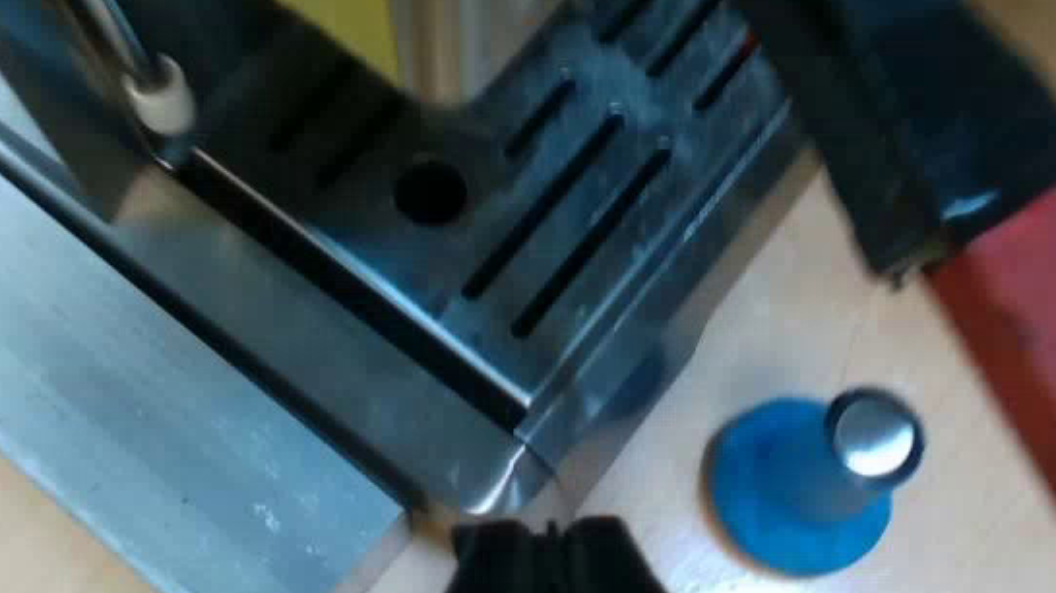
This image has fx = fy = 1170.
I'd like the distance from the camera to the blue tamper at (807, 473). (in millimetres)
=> 293
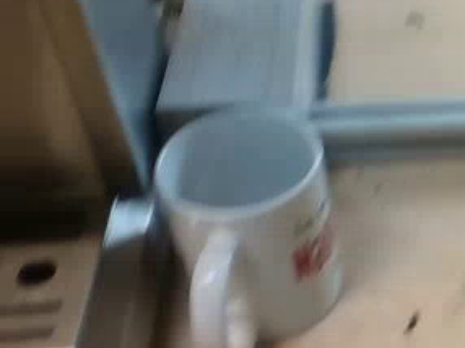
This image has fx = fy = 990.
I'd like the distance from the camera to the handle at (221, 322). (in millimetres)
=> 446
